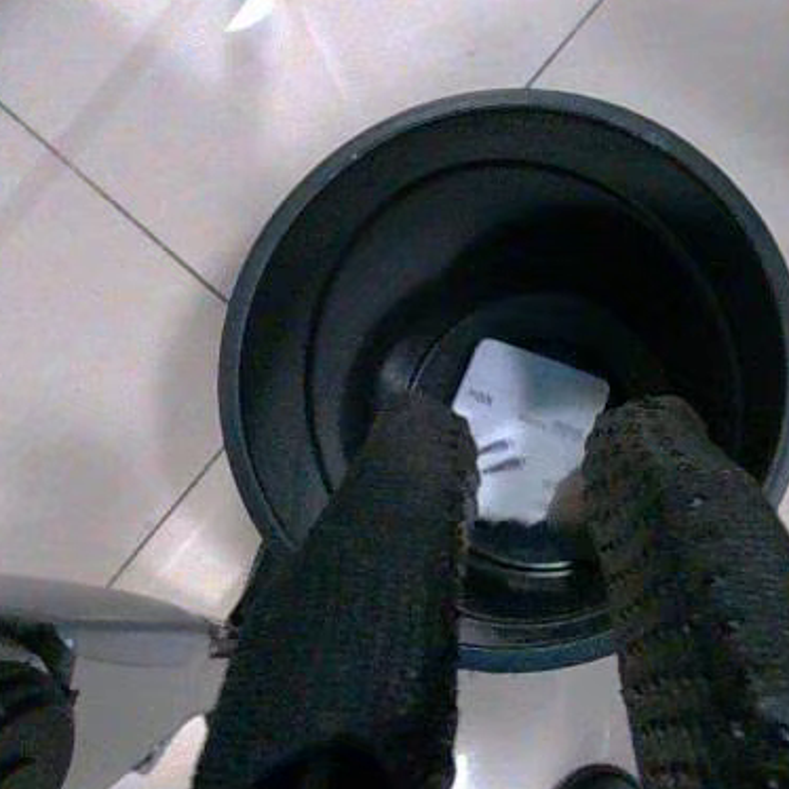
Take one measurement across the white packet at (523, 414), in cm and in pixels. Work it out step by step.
Physical size ≈ 12.0 cm
Endpoints: (480, 518), (548, 356)
Size in the image = √((548 - 480)² + (518 - 356)²) = 176 px
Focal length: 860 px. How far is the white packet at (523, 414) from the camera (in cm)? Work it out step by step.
Depth = focal length · physical size / size in the image = 860 · 12.0 / 176 = 58.6 cm
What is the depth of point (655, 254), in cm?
45.6
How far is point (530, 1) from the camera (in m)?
0.68
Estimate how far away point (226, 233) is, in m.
0.68
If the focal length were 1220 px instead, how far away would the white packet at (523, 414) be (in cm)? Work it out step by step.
Depth = focal length · physical size / size in the image = 1220 · 12.0 / 176 = 83.2 cm
